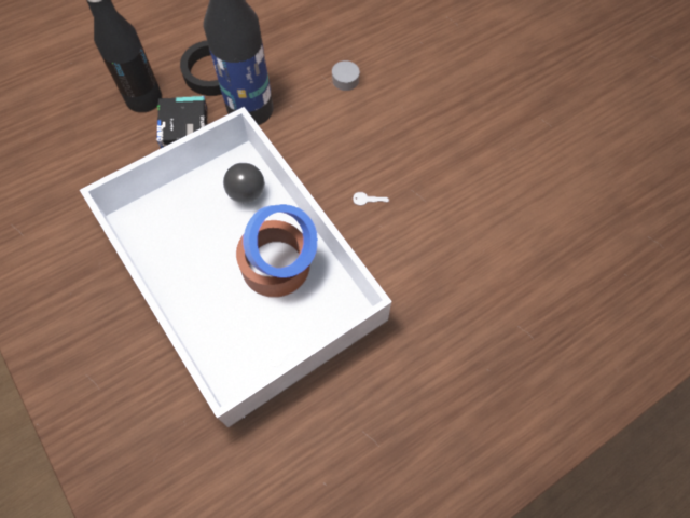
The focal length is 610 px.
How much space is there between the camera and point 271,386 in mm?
784

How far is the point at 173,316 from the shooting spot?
875 mm

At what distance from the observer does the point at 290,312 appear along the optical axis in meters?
0.877

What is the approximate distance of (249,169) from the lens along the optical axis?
906 mm

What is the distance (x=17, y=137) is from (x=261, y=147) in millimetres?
393

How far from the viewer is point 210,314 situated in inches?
34.51

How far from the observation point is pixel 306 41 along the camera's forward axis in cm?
108.9

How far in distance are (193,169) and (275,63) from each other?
0.818 feet

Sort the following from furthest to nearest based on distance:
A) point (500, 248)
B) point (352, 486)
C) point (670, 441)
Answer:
point (670, 441), point (500, 248), point (352, 486)

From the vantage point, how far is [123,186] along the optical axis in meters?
0.910

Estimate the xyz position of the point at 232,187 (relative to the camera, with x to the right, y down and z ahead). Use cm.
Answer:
(-16.3, -10.4, 90.3)

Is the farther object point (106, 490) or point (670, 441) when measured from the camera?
point (670, 441)

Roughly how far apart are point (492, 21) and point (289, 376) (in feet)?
2.471

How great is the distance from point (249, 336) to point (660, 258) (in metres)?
0.631

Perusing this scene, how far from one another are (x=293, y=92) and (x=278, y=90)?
0.085ft

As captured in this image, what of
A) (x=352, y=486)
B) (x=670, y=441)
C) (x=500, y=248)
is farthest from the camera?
(x=670, y=441)

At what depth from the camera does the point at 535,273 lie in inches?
35.61

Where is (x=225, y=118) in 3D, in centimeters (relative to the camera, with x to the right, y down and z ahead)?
(-17.7, -21.0, 92.8)

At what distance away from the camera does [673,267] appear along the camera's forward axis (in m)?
0.908

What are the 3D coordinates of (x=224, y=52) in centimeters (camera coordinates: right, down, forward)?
(-16.6, -28.6, 85.9)

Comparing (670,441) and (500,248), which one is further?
(670,441)

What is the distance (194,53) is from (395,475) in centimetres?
75.0
